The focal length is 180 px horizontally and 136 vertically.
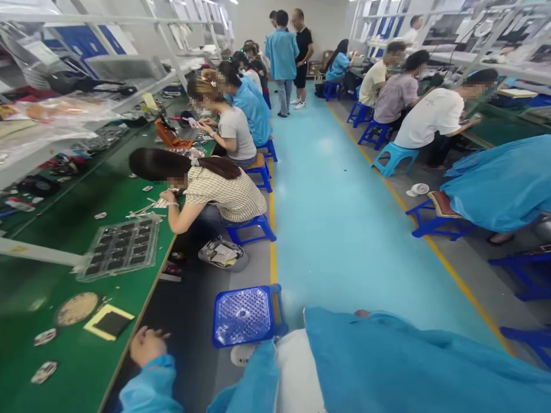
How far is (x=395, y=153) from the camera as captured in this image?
73.09 inches

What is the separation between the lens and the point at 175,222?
0.84m

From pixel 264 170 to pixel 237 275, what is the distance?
1239 mm

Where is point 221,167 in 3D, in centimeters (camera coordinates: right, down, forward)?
(-22.7, -21.6, 76.8)

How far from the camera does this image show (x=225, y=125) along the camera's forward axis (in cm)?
121.2

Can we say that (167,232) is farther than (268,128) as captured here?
No

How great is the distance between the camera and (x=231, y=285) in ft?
4.55

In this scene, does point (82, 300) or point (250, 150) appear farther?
point (250, 150)

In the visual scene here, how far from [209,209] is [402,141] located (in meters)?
2.08

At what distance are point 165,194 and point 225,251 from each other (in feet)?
2.43

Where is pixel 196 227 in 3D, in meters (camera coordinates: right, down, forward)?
(-0.504, 0.174, 1.184)

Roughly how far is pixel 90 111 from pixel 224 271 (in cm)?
147.0

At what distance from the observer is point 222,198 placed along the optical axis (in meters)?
0.82

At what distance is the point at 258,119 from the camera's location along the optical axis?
5.813 ft

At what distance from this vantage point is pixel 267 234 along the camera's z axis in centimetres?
143.9

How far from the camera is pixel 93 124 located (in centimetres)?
82.0

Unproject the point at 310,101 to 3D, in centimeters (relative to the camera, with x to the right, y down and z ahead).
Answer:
(78.3, -313.9, 392.8)

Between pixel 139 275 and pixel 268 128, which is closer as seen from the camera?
pixel 139 275

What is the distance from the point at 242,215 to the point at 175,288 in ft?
3.14

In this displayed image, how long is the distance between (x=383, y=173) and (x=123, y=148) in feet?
8.37

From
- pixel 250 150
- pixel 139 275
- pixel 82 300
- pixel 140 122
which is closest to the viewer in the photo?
pixel 82 300

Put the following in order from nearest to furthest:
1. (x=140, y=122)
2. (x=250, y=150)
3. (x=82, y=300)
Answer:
(x=82, y=300)
(x=250, y=150)
(x=140, y=122)

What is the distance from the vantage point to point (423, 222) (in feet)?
4.93
